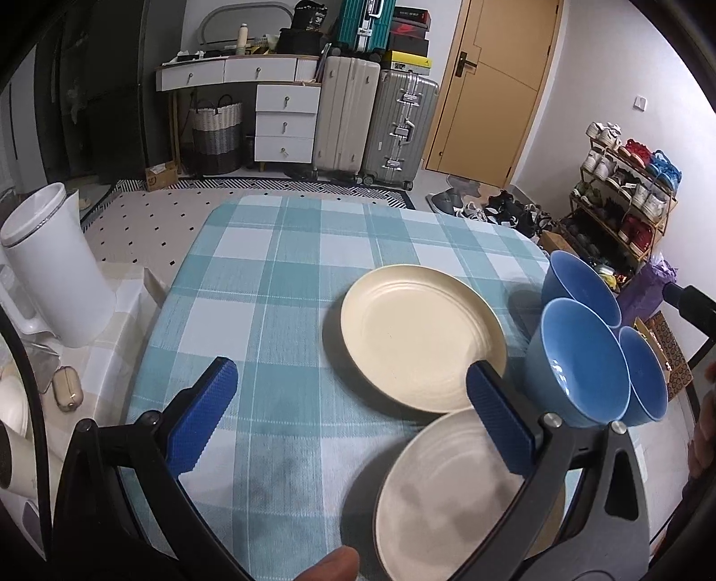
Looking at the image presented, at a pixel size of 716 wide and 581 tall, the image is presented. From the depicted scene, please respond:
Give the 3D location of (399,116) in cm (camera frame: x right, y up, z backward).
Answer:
(31.9, 104.9, -151.5)

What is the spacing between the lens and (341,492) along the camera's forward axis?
0.203 meters

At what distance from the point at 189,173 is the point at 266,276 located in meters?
1.995

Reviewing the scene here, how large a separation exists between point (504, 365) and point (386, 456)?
186mm

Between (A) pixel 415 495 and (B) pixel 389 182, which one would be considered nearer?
(A) pixel 415 495

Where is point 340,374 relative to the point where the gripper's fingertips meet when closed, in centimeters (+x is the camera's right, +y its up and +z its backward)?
(-1.0, -7.4, -17.0)

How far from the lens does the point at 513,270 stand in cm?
52.5

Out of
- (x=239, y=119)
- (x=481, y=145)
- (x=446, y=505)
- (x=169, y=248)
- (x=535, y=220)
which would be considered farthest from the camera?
(x=481, y=145)

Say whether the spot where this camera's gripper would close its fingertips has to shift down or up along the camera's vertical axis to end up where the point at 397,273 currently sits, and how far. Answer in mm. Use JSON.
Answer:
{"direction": "up", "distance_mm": 44}

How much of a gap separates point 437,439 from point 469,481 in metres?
0.067

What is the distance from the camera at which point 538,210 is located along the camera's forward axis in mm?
2015

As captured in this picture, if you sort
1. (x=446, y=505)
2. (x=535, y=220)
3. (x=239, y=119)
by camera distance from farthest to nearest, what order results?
(x=535, y=220) > (x=239, y=119) > (x=446, y=505)

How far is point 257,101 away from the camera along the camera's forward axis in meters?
1.435

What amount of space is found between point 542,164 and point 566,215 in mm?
696

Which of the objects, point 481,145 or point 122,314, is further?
point 481,145

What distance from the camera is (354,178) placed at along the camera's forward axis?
1.876 m

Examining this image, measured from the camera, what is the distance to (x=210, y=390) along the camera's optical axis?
0.288ft

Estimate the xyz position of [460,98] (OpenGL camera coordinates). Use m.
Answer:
(1.048, 1.716, -2.029)

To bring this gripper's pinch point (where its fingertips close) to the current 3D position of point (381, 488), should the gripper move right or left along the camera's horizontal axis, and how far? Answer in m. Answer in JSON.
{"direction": "right", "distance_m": 0.028}

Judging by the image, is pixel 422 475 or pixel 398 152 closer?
pixel 422 475

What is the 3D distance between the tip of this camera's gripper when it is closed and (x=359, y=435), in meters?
0.174

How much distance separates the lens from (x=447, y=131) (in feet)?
7.469

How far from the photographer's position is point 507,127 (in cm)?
218.8

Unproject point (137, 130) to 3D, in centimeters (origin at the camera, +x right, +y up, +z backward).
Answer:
(-159.8, 112.6, -136.4)

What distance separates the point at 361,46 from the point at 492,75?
153.4 cm

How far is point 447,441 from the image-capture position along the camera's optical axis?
0.782 feet

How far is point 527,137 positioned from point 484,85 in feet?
2.630
